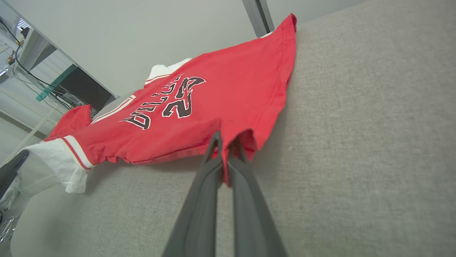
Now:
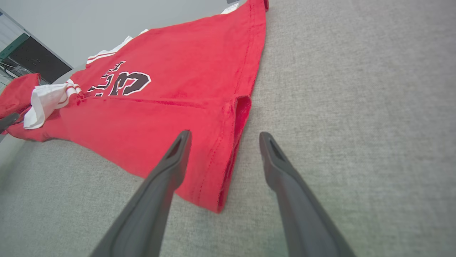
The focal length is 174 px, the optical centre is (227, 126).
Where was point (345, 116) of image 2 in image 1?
[400, 169]
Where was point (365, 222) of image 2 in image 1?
out of view
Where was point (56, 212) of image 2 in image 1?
[113, 242]
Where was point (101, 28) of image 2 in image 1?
[140, 59]
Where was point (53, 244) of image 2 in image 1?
out of view
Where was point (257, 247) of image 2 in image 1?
out of view
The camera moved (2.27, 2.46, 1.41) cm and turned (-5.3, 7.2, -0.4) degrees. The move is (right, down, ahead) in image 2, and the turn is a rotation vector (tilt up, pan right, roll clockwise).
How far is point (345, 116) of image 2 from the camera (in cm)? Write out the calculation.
Match in image 1: (400, 169)
Lens distortion: too large to triangulate
Estimated depth ≈ 11.2 cm
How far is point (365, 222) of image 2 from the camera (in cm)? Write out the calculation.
Match in image 1: out of view, so can't triangulate
Estimated depth ≈ 8.3 cm
